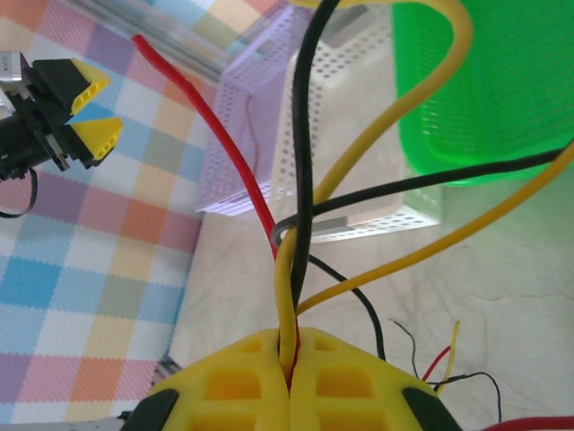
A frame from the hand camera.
| lens-to-surface at (404, 250) distance | 385mm |
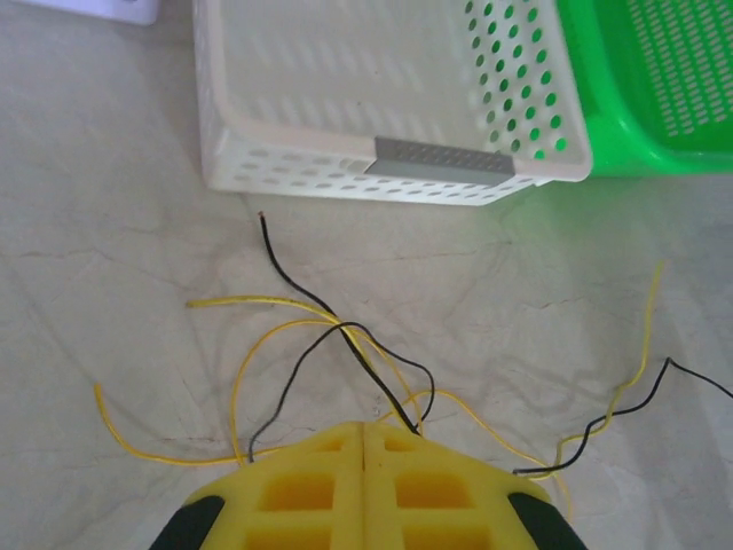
| lens-to-surface at (506, 394) distance | 295mm |
